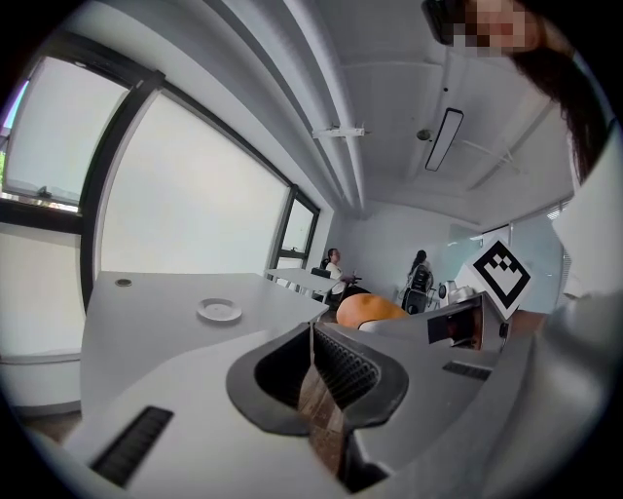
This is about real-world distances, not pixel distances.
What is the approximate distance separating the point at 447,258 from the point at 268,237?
3383mm

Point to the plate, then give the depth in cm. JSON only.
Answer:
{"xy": [218, 309], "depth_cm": 42.6}

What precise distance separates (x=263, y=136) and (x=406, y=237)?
305.1cm

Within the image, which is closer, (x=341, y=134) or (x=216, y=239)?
(x=341, y=134)

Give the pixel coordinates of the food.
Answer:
(370,307)

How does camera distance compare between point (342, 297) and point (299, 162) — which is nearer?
point (299, 162)

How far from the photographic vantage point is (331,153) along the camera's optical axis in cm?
122.6

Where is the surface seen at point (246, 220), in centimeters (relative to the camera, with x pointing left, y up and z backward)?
(61.0, 27.7, -131.3)

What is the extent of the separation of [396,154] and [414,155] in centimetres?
33.2

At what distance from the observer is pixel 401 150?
7.035 feet

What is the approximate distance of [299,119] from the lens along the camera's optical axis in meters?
0.93

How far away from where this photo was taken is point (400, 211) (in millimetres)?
2855

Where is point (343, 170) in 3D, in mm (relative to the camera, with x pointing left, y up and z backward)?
(-346, 868, -1463)

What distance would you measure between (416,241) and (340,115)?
111.82 inches

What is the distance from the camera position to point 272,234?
169.1 centimetres

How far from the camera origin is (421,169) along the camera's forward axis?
7.960ft

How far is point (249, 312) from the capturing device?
0.48 m

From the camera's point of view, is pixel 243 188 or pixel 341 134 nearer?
pixel 341 134

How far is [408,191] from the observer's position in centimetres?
283.6
